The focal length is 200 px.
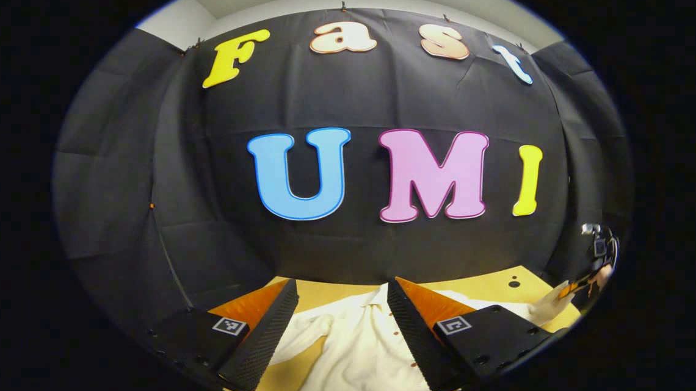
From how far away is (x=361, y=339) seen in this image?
0.353m

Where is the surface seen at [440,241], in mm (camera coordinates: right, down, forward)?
(310, 178, 587)

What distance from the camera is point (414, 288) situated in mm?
118

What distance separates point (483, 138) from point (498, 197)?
9.04 inches

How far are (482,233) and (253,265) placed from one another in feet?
3.001

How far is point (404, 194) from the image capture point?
1.840ft

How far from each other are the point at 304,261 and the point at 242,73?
0.870m

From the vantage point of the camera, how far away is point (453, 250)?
0.589 meters

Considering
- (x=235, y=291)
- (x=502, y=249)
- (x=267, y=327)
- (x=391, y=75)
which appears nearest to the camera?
(x=267, y=327)

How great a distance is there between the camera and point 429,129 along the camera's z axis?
1.679 ft

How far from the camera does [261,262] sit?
733mm

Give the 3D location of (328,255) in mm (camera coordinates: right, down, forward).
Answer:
(-68, 244, 667)

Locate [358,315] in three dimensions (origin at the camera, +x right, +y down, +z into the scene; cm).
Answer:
(3.3, 41.0, 48.2)

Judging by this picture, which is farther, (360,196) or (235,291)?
(235,291)

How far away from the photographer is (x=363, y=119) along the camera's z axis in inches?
21.07

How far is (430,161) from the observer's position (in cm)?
52.5

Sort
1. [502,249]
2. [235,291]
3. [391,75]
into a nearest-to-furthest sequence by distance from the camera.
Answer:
1. [391,75]
2. [502,249]
3. [235,291]

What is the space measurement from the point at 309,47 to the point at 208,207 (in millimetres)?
808

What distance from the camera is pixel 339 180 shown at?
577 millimetres

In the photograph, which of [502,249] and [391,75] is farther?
[502,249]

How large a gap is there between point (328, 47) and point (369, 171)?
1.712 ft

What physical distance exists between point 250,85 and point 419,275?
1008 mm
